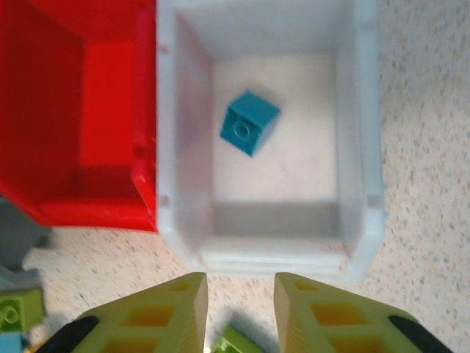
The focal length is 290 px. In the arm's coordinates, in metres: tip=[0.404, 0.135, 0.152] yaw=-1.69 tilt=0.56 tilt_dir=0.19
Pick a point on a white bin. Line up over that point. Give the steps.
White bin: at (279, 254)
Spot straight below the gripper: (270, 240)
Error right in the image ≈ 0.007 m
Error up in the image ≈ -0.007 m
Image right, in the arm's axes = (cos(yaw), sin(yaw)) = (cos(-1.69), sin(-1.69)) = (-0.119, -0.993)
Image up, in the arm's axes = (-sin(yaw), cos(yaw)) = (0.993, -0.119)
Move = error right · image right + error up · image up = 0.007 · (-0.119, -0.993) + (-0.007) · (0.993, -0.119) = (-0.008, -0.006) m
New position = tip + move = (0.404, 0.135) + (-0.008, -0.006) = (0.396, 0.129) m
Distance to move = √((-0.008)² + (-0.006)²) = 0.010 m
Lined up before the move (within 0.02 m)? 0.010 < 0.02, so yes
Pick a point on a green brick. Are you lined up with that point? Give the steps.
Green brick: at (239, 342)
Spot straight below the gripper: (270, 240)
Error right in the image ≈ -0.027 m
Error up in the image ≈ -0.080 m
Image right, in the arm's axes = (cos(yaw), sin(yaw)) = (cos(-1.69), sin(-1.69)) = (-0.119, -0.993)
Image up, in the arm's axes = (-sin(yaw), cos(yaw)) = (0.993, -0.119)
Move = error right · image right + error up · image up = -0.027 · (-0.119, -0.993) + (-0.080) · (0.993, -0.119) = (-0.076, 0.036) m
New position = tip + move = (0.404, 0.135) + (-0.076, 0.036) = (0.328, 0.171) m
Distance to move = √((-0.076)² + 0.036²) = 0.084 m
Lined up (within 0.02 m)? 0.084 ≥ 0.02, so no
